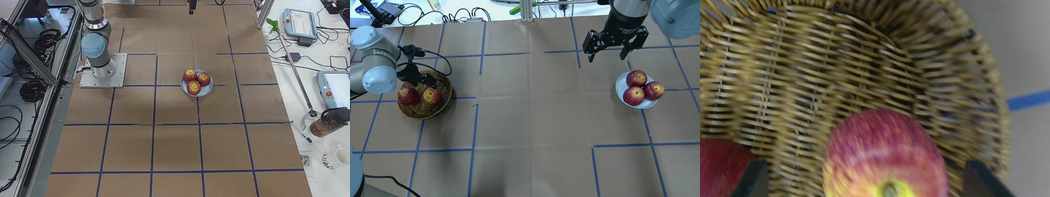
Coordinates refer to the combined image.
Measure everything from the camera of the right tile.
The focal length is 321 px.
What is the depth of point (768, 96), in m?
0.22
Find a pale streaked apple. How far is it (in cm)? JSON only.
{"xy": [885, 178], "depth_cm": 16.2}
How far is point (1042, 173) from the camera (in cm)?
24.0
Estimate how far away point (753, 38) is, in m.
0.21
